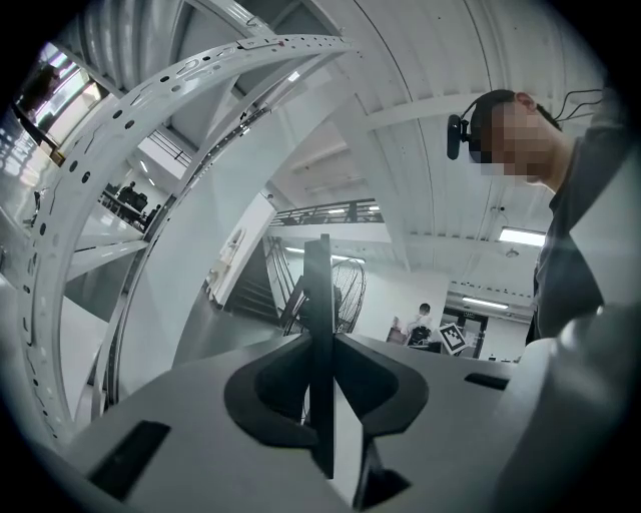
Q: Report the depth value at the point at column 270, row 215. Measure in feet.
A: 8.9 ft
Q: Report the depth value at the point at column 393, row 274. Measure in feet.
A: 11.0 ft
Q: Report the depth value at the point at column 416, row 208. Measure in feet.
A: 6.4 ft
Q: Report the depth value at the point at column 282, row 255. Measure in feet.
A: 15.0 ft
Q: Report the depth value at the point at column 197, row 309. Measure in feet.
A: 6.9 ft
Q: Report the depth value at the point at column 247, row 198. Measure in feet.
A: 1.9 ft
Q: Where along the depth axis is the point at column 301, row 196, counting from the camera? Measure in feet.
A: 21.9 ft
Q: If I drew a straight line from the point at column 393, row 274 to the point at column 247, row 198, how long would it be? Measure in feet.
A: 11.5 ft
